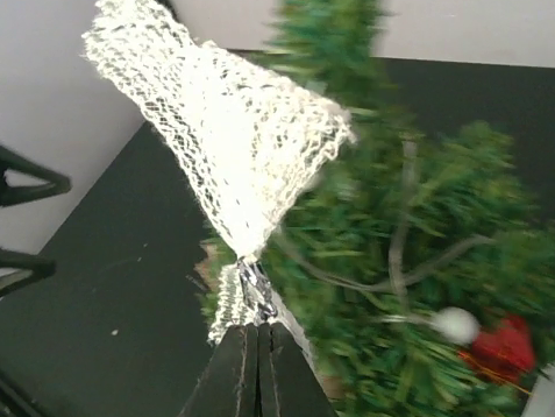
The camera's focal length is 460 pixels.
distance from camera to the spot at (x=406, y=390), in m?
Approximately 0.210 metres.

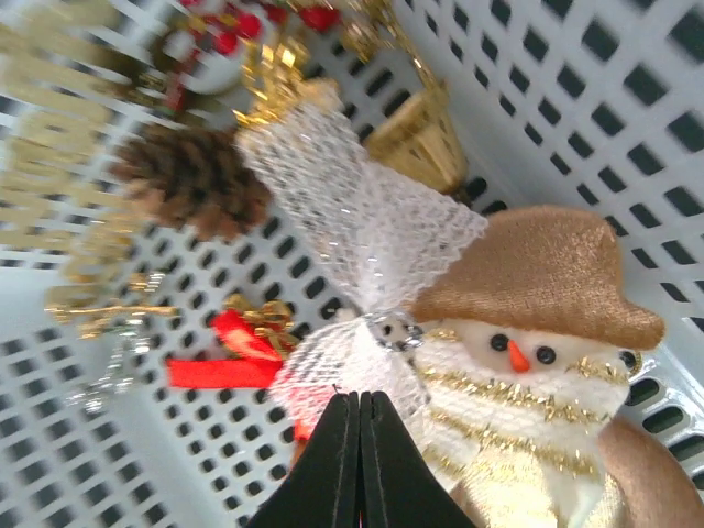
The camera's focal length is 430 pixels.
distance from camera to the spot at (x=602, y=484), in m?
Approximately 0.092 metres.

